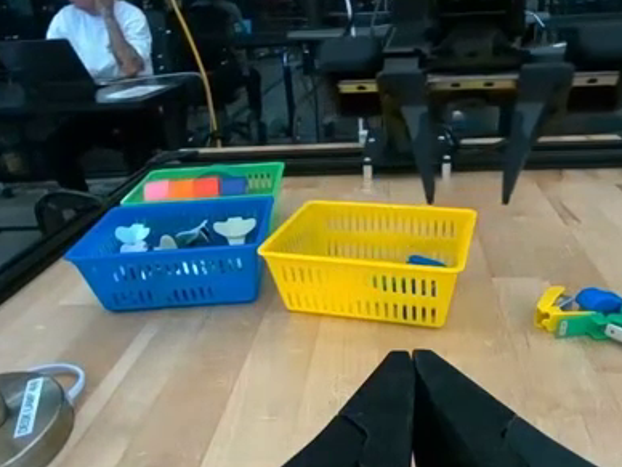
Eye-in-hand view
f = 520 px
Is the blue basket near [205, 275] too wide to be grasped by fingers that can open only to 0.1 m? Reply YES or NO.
YES
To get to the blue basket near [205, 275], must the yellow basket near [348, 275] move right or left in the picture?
left
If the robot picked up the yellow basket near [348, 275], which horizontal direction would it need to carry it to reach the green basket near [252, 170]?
left
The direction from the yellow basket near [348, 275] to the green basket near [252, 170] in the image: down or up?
up
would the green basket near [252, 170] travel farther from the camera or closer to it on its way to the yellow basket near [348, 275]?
closer
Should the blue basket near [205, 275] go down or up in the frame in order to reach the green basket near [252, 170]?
up
